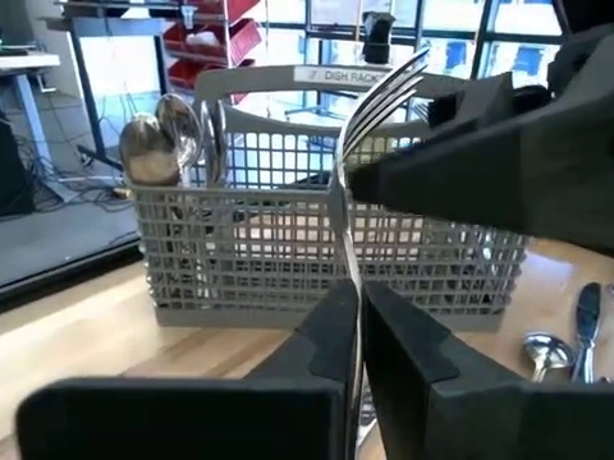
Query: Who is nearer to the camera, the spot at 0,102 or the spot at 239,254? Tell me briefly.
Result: the spot at 239,254
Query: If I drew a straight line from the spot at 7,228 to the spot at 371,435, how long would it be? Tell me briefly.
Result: Best guess: 232.5 cm.
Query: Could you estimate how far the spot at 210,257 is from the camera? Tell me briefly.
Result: I'd estimate 33.9 cm.
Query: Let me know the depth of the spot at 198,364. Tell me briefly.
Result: 33.1 cm.
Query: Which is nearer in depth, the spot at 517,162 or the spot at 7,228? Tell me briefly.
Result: That would be the spot at 517,162.
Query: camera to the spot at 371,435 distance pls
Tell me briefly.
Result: Close to 27.6 cm.
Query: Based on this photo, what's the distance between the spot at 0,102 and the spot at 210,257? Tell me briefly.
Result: roughly 249.8 cm
